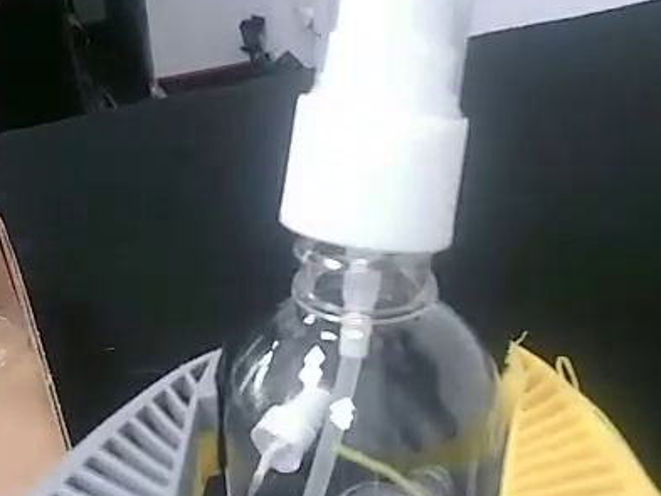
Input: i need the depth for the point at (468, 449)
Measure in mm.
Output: Maybe 113mm.
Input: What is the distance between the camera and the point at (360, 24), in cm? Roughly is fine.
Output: It's about 10cm away.
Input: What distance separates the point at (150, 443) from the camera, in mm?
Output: I'd say 103mm.
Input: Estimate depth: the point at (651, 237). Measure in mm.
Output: It's 450mm away.
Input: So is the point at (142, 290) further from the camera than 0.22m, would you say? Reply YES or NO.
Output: YES
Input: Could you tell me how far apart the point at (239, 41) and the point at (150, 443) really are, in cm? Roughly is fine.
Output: The distance is about 196cm.
